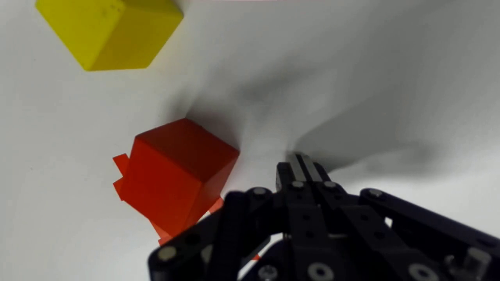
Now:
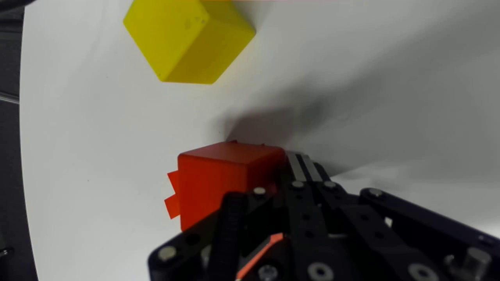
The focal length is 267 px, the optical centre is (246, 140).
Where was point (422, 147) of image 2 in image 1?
[334, 126]
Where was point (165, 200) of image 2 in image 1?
[114, 183]
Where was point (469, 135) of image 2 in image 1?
[370, 114]
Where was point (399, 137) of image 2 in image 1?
[316, 117]
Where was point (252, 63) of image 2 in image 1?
[184, 46]
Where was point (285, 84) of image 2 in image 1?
[216, 68]
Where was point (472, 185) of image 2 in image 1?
[373, 157]
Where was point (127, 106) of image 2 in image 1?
[62, 90]
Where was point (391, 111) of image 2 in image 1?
[309, 93]
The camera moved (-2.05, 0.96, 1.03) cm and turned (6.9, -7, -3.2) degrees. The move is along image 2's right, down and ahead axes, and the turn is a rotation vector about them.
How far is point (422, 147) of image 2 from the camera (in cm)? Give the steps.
In image 1: (334, 126)
Lens distortion: small
With the camera's turn undone = (334, 126) rotated by (-6.9, 7, 3.2) degrees = (372, 164)
Shift in x = 372 - 422 = -50 px
Pixels from centre = 372 - 246 = 126 px
Depth = (focal length × move right - pixels from centre × move ahead) / shift = (267 × (-2.05) - 126 × 1.03) / (-50) = (-547.35 - 129.78) / (-50) = -677.13 / (-50) = 13.5 cm
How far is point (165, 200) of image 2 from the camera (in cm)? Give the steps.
In image 1: (114, 183)
Lens distortion: small
With the camera's turn undone = (114, 183) rotated by (-6.9, 7, 3.2) degrees = (147, 207)
Shift in x = 147 - 165 = -18 px
Pixels from centre = 147 - 246 = -99 px
Depth = (focal length × move right - pixels from centre × move ahead) / shift = (267 × (-2.05) - (-99) × 1.03) / (-18) = (-547.35 - (-101.97)) / (-18) = -445.38 / (-18) = 24.7 cm
